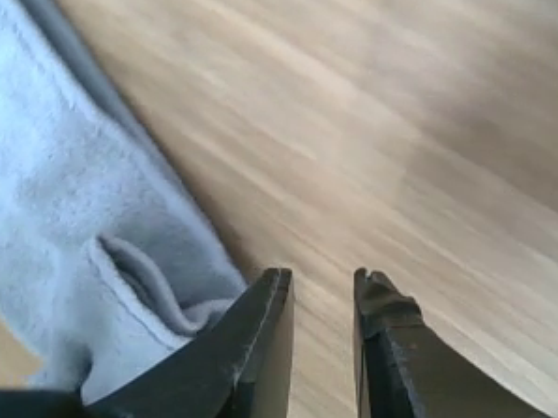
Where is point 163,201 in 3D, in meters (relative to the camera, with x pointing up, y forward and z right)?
(0.003, 0.236, -0.036)

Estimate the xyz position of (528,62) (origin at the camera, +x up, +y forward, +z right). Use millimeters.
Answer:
(31, 152, 53)

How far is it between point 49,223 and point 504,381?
0.564 ft

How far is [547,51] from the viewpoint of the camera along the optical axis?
0.15 meters

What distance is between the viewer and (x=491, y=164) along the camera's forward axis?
0.17 meters

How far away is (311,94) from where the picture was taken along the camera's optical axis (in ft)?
0.63

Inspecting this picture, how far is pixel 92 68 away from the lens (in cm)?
24.4

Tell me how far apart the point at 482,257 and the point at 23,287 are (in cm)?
19.7

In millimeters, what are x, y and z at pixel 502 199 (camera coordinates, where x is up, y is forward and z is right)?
(2, 168, 52)

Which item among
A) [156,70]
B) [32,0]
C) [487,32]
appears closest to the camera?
[487,32]

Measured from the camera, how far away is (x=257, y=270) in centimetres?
23.2

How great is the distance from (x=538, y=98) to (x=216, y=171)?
4.18 inches

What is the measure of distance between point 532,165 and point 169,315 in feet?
0.40

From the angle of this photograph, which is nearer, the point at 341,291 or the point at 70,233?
the point at 341,291

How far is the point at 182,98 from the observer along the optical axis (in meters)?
0.23

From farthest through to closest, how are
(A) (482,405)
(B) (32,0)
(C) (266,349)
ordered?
(B) (32,0), (C) (266,349), (A) (482,405)

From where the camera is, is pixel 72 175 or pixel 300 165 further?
pixel 72 175

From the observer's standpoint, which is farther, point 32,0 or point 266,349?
point 32,0

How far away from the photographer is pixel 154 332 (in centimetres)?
23.4

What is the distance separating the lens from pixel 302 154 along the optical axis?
0.664 ft

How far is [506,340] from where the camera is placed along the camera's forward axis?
0.595 feet

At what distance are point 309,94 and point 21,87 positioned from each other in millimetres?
117

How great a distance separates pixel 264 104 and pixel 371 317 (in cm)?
10.5
